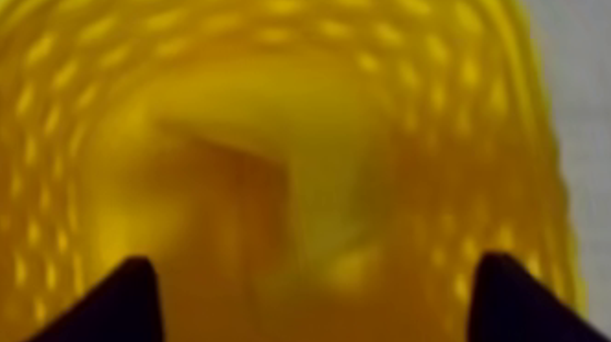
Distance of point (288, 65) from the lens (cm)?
30.6
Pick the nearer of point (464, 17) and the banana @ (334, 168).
point (464, 17)
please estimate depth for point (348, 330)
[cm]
28.8
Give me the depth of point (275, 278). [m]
0.291
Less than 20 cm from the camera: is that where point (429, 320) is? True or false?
false
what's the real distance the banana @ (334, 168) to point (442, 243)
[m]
0.058
